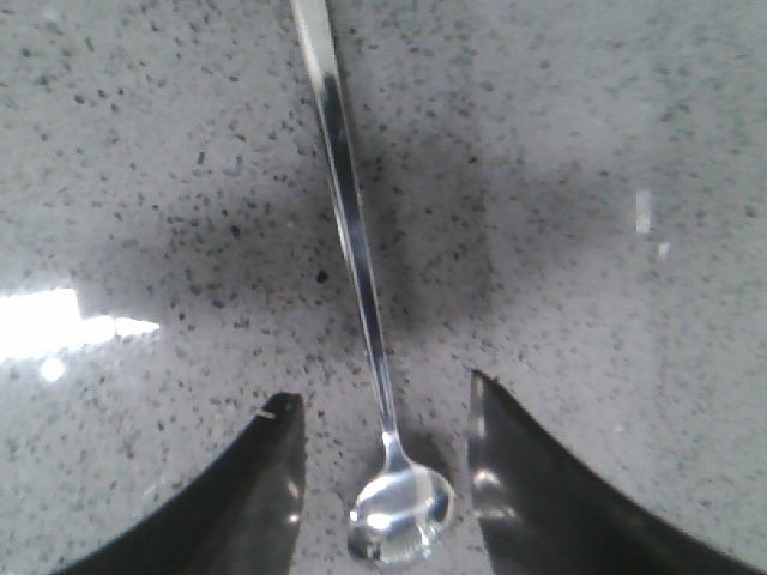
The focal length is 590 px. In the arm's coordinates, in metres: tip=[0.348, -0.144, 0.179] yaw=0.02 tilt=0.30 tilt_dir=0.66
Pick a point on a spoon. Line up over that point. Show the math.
Spoon: pixel (400, 514)
Spot straight below the gripper: (342, 345)
Offset right in the image ≈ 0.017 m
Offset up in the image ≈ -0.057 m
Image right, in the arm's axes = (cos(yaw), sin(yaw)) = (cos(0.02), sin(0.02)) = (1.000, 0.020)
Image up, in the arm's axes = (-sin(yaw), cos(yaw)) = (-0.020, 1.000)
Move = offset right * image right + offset up * image up = 0.017 * (1.000, 0.020) + (-0.057) * (-0.020, 1.000) = (0.018, -0.057) m
Goal = tip + move = (0.348, -0.144) + (0.018, -0.057) = (0.366, -0.201) m
Distance to move = sqrt(0.018^2 + (-0.057)^2) = 0.060 m
Lined up to begin with (within 0.02 m)? 0.060 >= 0.02, so no
